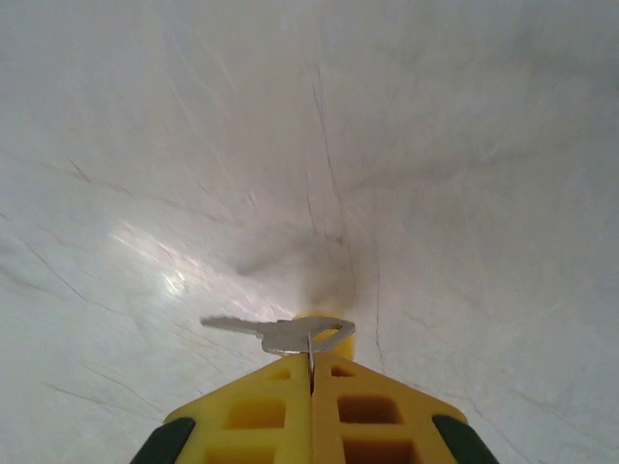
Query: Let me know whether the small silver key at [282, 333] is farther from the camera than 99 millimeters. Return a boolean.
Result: True
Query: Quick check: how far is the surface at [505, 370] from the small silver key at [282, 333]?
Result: 86 millimeters
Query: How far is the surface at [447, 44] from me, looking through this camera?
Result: 114 millimeters
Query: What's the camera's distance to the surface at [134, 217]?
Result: 141 millimeters
